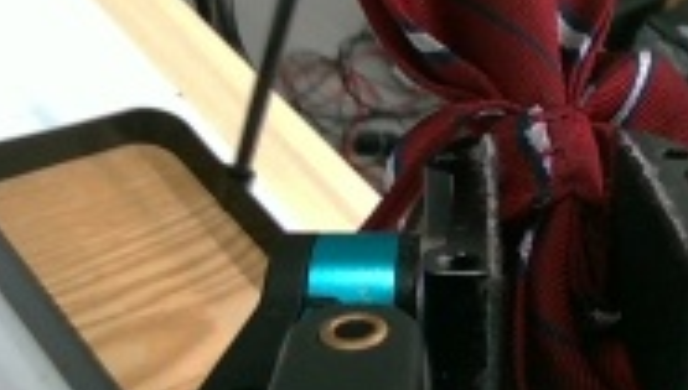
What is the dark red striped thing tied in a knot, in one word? Necktie
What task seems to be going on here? The gripper seems to be holding or handling a knotted piece of striped fabric.
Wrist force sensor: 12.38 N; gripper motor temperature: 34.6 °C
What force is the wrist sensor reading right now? 12.38 N
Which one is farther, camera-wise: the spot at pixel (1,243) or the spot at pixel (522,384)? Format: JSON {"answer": "spot at pixel (1,243)"}
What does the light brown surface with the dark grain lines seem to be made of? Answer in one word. Wood
